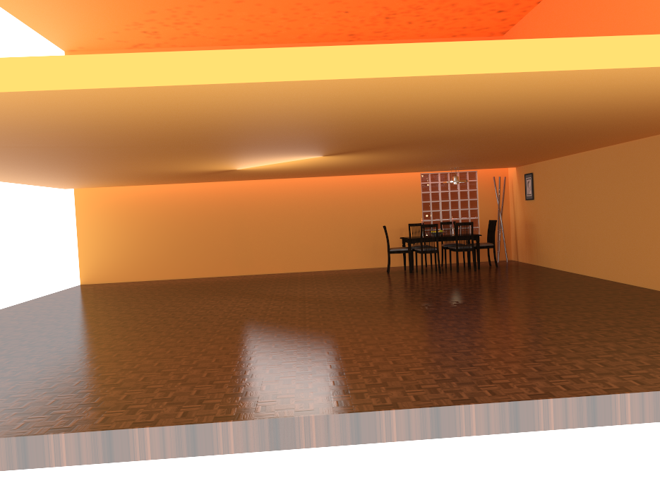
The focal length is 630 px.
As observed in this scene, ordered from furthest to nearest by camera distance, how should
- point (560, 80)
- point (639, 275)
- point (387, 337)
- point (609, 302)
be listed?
point (639, 275) → point (609, 302) → point (387, 337) → point (560, 80)

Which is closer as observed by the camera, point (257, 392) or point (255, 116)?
point (257, 392)

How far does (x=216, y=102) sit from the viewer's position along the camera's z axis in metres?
3.62

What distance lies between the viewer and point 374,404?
3.37m

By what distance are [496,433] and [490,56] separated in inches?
77.2

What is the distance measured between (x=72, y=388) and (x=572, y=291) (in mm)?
5479

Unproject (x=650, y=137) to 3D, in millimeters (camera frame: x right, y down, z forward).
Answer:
(3563, -1224, 6875)

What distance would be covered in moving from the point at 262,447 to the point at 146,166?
196 inches

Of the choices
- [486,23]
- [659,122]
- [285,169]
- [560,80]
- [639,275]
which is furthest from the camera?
[486,23]

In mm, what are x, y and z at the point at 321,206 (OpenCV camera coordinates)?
(-156, -758, 11576)

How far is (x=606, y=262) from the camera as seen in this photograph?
806 centimetres

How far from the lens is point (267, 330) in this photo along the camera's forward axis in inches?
227

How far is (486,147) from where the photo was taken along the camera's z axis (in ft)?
23.7

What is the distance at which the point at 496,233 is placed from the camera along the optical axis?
11.7 metres

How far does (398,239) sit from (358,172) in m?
1.81

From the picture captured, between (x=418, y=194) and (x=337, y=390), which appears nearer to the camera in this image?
(x=337, y=390)

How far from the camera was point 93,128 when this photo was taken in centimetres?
439

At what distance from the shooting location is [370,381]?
3.83 m

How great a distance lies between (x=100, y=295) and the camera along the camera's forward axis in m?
9.49

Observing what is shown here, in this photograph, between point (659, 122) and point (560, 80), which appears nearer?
point (560, 80)

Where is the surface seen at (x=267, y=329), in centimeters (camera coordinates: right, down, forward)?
(-58, 76, 583)

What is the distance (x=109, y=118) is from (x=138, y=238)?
7783 mm

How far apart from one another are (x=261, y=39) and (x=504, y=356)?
27.7ft
